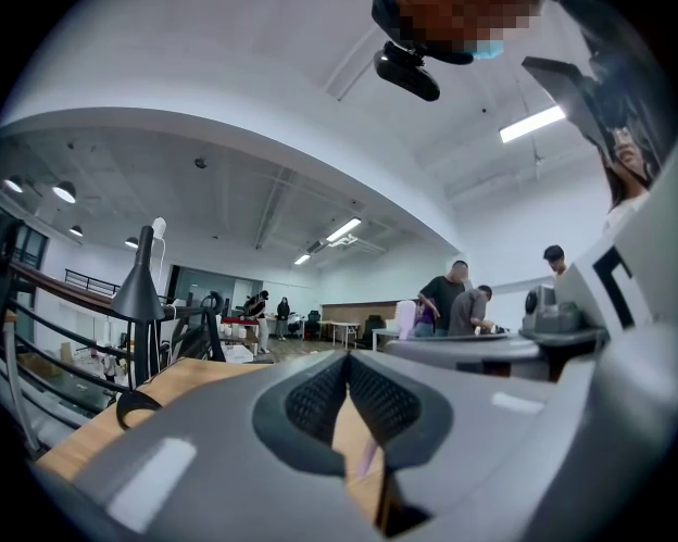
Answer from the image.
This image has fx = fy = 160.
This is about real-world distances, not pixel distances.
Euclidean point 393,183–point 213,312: 2.03 m
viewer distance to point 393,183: 1.57 m
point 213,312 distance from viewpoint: 0.99 m
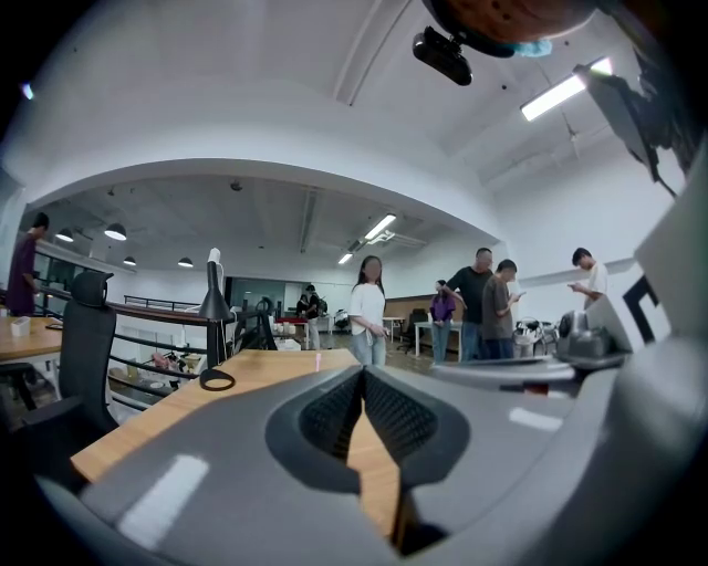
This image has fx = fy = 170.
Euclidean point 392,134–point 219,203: 3.83 m
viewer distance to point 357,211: 3.83 m
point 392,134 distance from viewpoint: 1.56 m
